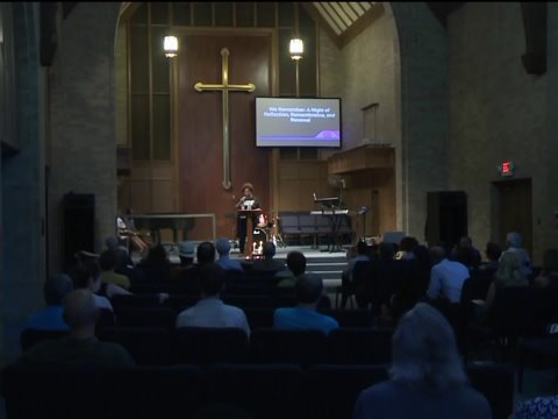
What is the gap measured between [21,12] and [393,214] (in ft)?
28.9

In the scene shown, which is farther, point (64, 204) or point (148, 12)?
point (148, 12)

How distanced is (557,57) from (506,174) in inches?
87.6

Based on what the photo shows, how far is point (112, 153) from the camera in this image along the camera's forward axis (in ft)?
44.0

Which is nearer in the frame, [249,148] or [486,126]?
[486,126]

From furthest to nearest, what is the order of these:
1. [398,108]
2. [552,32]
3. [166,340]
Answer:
1. [398,108]
2. [552,32]
3. [166,340]

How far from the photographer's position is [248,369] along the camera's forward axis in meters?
2.60

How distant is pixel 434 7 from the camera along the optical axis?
14.4m

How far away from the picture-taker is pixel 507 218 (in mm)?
13243

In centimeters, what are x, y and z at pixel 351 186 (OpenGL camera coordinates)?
(181, 56, -1758)

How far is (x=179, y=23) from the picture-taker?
58.4 ft

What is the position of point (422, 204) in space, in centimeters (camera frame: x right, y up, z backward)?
(286, 10, -1416)

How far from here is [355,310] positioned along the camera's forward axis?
4.55 metres

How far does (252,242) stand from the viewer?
1302 centimetres

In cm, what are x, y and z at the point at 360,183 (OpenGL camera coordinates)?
(198, 63, -1712)

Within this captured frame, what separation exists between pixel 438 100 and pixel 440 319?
12930 millimetres

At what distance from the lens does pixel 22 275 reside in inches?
380

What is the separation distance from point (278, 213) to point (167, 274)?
9965mm

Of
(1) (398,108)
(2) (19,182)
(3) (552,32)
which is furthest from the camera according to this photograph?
(1) (398,108)

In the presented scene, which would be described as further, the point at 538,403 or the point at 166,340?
the point at 166,340

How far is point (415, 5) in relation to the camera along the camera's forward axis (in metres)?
14.3

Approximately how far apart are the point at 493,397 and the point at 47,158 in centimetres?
1140

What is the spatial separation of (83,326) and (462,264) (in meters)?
4.50
